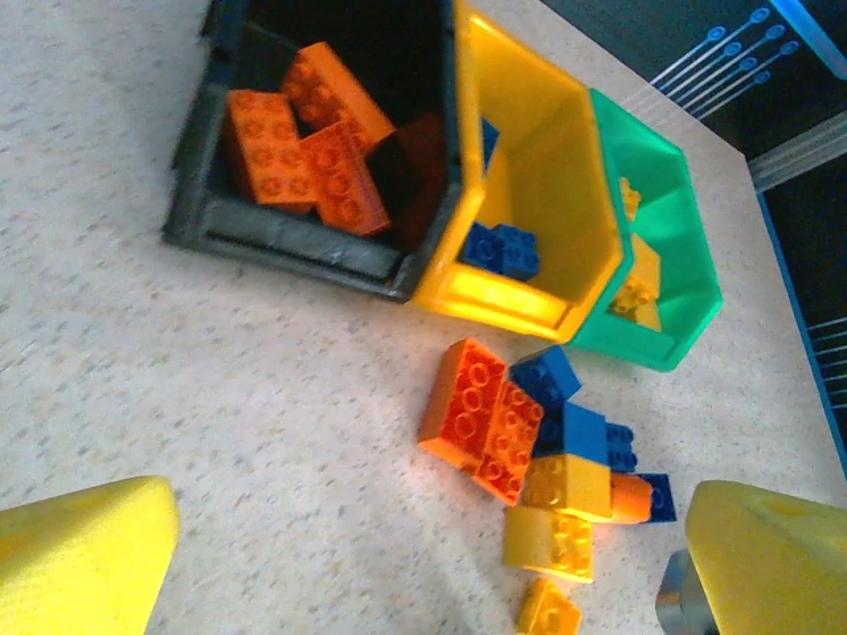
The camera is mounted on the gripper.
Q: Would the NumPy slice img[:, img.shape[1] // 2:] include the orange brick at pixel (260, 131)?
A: No.
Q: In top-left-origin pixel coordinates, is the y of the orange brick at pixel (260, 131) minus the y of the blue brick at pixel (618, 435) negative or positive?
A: Negative.
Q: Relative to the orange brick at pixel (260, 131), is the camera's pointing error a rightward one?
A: Yes.
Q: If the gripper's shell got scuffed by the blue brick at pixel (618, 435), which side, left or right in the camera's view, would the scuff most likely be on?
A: Right.
